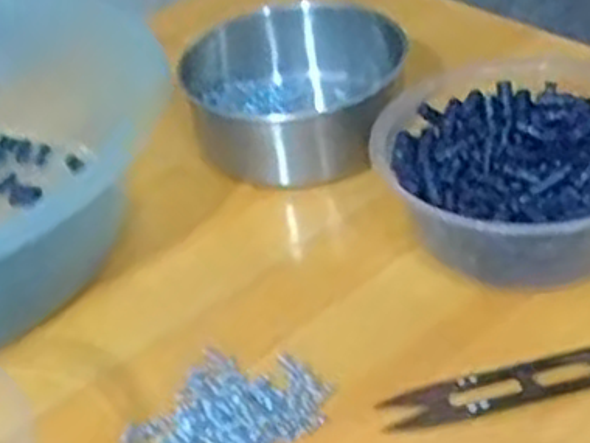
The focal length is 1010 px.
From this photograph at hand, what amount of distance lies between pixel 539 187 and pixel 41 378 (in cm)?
24.7

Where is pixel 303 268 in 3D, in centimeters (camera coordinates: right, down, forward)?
(0.4, 2.3, 49.3)

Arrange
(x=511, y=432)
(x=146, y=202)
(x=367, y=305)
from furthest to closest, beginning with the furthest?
(x=146, y=202)
(x=367, y=305)
(x=511, y=432)

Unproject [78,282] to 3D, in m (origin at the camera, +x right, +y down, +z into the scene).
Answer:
(-0.111, 0.031, 0.520)

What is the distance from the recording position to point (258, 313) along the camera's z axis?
47.3 cm

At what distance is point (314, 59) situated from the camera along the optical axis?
1.973 ft

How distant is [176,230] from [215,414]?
133mm

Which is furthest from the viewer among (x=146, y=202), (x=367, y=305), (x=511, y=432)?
(x=146, y=202)

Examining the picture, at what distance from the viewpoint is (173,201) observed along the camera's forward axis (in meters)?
0.548

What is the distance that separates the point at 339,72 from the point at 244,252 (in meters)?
0.150

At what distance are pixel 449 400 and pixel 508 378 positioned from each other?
0.027 m

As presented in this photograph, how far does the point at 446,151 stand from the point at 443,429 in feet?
0.477

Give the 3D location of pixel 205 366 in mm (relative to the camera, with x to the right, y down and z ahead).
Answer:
(-40, 64, 451)

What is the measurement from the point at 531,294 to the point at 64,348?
0.217 meters

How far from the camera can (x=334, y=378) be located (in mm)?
439

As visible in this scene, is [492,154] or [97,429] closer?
[97,429]

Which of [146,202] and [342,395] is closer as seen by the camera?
[342,395]

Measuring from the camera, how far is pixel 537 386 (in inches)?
16.55

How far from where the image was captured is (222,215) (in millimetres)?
534

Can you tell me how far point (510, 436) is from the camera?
1.317 feet

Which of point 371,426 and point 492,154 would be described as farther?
point 492,154

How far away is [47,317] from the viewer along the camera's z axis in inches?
19.73

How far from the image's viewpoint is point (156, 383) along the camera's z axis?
449 mm
